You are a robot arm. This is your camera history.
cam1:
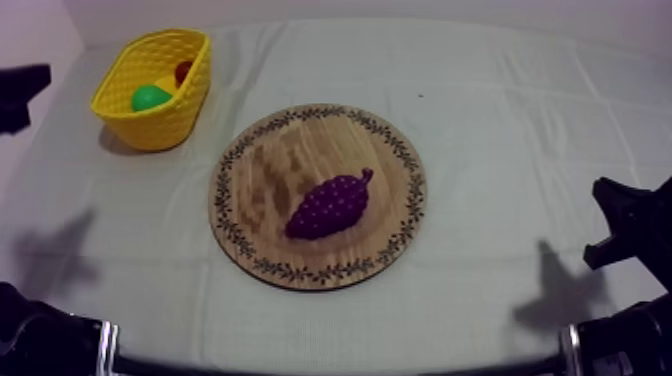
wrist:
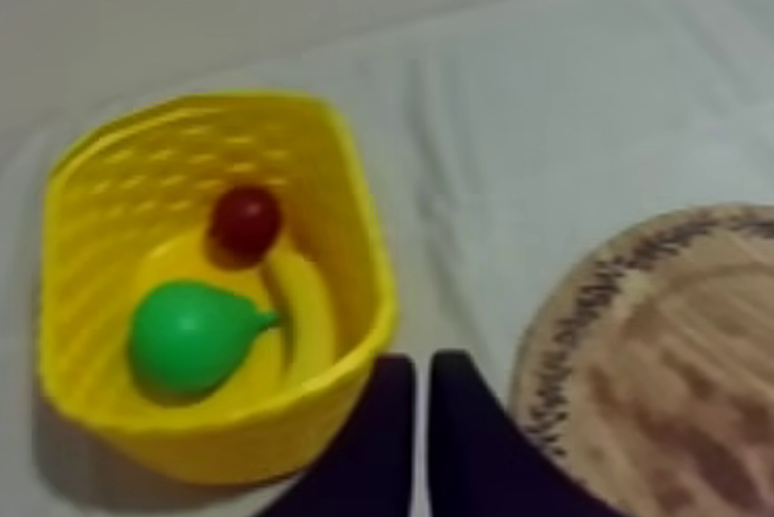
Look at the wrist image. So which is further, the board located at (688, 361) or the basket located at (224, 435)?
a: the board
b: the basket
a

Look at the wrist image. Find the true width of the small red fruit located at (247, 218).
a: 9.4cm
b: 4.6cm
b

